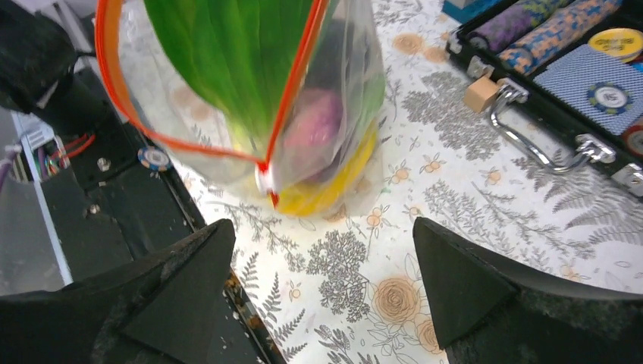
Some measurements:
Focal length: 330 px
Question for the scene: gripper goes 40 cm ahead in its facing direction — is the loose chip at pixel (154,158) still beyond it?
no

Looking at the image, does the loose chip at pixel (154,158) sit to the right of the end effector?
no

